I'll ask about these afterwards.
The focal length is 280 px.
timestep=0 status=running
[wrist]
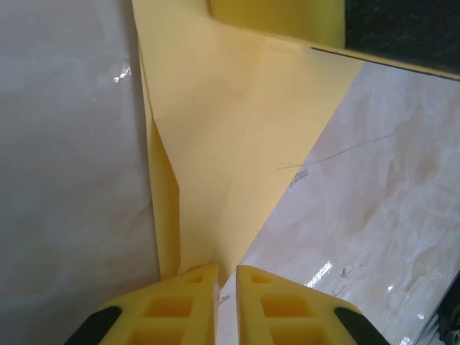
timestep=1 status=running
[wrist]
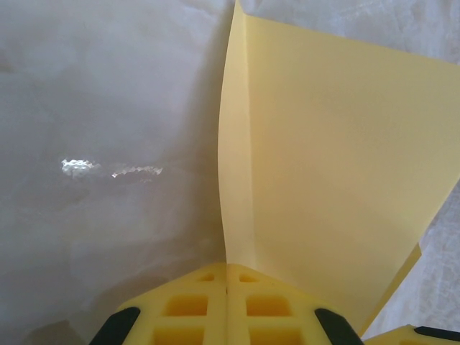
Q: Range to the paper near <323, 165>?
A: 11.2 cm.
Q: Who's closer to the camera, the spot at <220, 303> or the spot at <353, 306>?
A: The spot at <220, 303>.
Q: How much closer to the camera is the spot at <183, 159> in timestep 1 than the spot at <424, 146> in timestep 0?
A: 7.0 cm.
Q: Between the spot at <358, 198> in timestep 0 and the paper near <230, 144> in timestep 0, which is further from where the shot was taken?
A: The spot at <358, 198> in timestep 0.
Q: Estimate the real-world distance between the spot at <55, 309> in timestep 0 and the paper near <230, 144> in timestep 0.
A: 6.4 cm.
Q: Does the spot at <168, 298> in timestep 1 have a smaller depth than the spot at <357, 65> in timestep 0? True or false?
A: True.
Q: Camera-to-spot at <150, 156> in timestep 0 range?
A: 7.4 cm.
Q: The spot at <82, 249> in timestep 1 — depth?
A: 7.8 cm.
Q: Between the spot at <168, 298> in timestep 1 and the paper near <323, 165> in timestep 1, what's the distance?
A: 7.6 cm.
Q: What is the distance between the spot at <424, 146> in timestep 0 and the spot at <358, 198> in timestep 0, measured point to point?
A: 6.6 cm.
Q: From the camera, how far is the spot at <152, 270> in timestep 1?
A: 9.1 cm.
